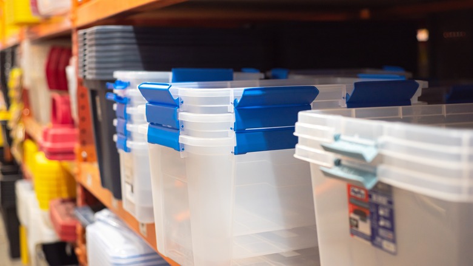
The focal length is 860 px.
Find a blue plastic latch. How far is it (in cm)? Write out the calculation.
Pixel: (276, 96)
Opposite edges: (234, 99), (318, 93)
Span in the image = √((318 − 234)² + (99 − 93)²) = 84 px
Real span ≈ 16.0 cm
Depth = focal length × real span / span in the image = 860 × 16.0 / 84 = 163.8 cm
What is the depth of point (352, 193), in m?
1.456
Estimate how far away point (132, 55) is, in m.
2.252
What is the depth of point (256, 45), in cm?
246.7
